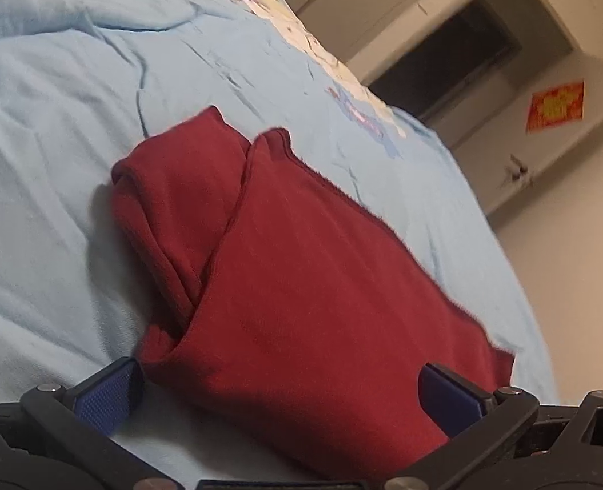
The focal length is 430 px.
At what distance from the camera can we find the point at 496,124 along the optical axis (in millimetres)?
2728

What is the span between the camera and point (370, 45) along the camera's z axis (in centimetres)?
270.2

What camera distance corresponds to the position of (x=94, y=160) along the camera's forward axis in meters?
0.176

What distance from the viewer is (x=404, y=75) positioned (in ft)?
13.404

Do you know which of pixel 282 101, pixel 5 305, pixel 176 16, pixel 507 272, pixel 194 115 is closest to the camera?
pixel 5 305

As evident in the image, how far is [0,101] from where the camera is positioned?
0.467ft

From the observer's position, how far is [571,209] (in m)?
2.210

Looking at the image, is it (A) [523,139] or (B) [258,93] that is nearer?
(B) [258,93]

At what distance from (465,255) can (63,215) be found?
0.711 m

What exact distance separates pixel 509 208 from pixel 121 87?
2937 mm

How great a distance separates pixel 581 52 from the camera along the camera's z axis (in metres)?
2.382

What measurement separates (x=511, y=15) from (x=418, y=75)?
1.219m

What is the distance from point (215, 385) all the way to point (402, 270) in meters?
0.255

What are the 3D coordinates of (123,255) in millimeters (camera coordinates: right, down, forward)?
(-72, 4, 162)

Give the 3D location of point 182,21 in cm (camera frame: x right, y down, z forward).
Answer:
(-12.5, -24.1, 40.2)

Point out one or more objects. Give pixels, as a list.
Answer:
- dark red garment [306, 285]

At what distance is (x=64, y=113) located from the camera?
173 mm

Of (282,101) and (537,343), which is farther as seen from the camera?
(537,343)
